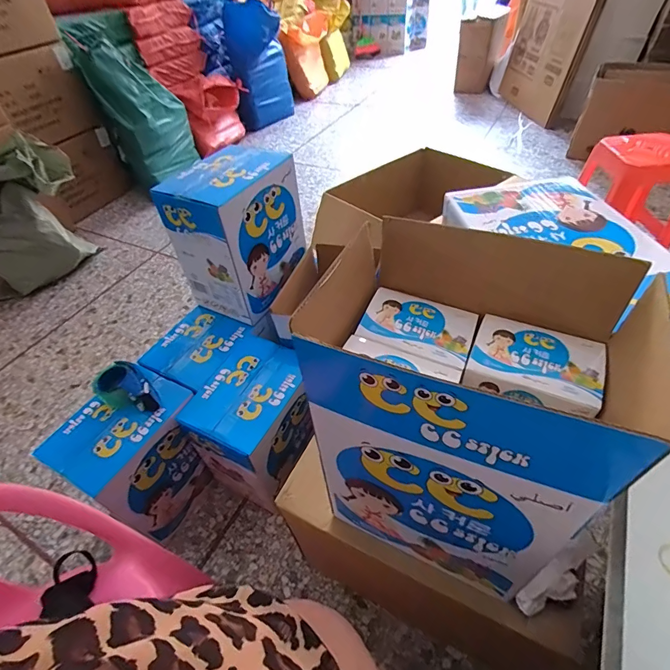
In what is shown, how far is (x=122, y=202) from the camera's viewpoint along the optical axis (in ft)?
8.18

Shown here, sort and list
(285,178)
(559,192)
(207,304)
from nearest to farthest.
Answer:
(559,192), (285,178), (207,304)

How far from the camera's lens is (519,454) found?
34.3 centimetres

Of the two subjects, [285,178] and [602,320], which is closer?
[602,320]

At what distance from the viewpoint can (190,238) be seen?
98.9 cm

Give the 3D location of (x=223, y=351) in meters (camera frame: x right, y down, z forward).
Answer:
(-0.304, 0.044, 1.076)

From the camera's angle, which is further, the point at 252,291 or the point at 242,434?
the point at 252,291

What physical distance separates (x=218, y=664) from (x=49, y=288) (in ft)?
7.59

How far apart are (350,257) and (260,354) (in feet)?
2.05

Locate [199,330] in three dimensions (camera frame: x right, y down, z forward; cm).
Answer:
(-39.3, -1.3, 113.9)

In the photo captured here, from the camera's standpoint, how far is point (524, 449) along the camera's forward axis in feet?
1.10

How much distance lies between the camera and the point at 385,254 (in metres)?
0.53

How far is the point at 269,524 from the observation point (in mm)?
1108

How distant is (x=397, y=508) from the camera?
53.9cm

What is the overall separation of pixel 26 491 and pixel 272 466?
476 mm

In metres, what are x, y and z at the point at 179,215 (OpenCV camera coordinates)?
(-0.370, -0.286, 0.937)

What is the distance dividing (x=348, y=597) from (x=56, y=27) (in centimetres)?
290.4

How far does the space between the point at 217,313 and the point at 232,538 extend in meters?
0.63

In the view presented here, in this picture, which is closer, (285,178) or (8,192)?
(285,178)

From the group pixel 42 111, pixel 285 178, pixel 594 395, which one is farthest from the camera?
pixel 42 111

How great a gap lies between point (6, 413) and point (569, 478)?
181.9 centimetres

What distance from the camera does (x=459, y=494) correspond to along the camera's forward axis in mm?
434

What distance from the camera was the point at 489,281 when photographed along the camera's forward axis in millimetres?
510
